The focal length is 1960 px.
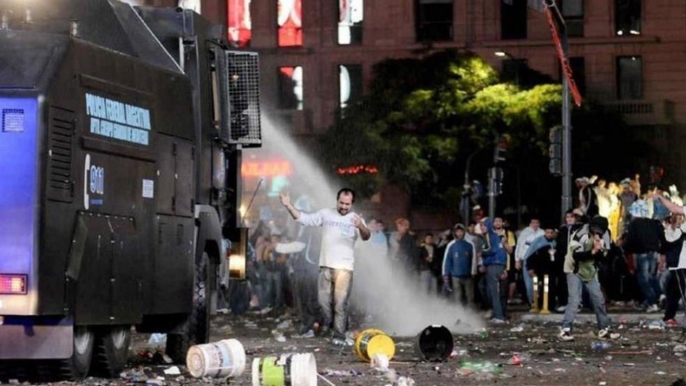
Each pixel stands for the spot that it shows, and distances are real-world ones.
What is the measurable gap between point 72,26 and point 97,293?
91.7 inches

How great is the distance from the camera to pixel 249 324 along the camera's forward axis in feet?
102

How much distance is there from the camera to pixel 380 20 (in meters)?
74.7

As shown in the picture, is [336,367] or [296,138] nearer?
[336,367]

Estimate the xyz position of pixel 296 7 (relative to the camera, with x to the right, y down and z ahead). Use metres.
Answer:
(-1.81, -7.14, 75.50)

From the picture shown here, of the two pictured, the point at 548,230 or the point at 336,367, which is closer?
the point at 336,367

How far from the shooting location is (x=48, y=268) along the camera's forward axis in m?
14.7

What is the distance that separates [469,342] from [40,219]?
10.2 m

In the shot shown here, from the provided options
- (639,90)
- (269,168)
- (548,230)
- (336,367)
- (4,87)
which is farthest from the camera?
(639,90)

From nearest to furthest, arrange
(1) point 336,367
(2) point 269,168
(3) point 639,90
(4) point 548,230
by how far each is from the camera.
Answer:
(1) point 336,367 < (4) point 548,230 < (2) point 269,168 < (3) point 639,90

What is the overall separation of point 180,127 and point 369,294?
14.9m

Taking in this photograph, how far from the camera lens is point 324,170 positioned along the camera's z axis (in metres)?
69.5

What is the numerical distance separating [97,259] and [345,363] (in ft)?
14.0

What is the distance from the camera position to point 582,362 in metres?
19.4

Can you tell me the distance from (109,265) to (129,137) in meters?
1.14

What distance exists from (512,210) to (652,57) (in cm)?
882

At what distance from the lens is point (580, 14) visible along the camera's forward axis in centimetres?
7381

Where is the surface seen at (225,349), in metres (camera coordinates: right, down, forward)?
(-0.96, 1.28, 16.03)

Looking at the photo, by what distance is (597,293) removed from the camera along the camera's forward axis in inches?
969

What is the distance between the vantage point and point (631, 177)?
67.2 m

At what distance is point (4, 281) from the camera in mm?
14578

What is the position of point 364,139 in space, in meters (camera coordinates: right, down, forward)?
(0.76, -1.88, 68.44)
